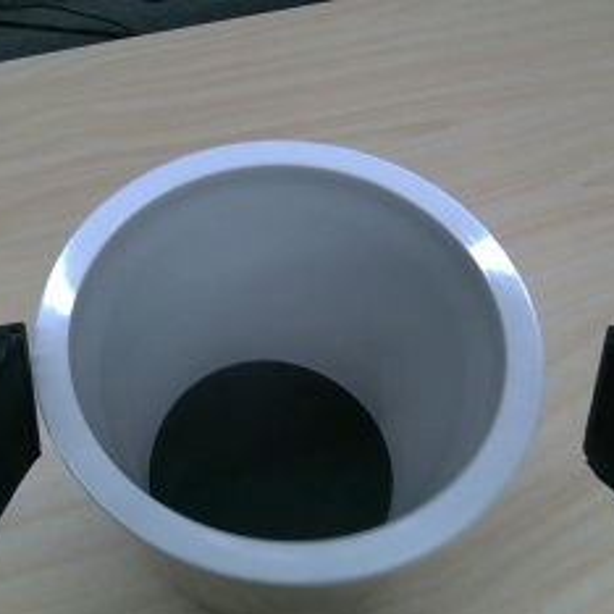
Teleop here, how wide is the white cup so I can set the jaws? Measure in centimeters. 8.7 cm.
So how far away from us is the white cup in this picture? Measure in centimeters. 13.5 cm.
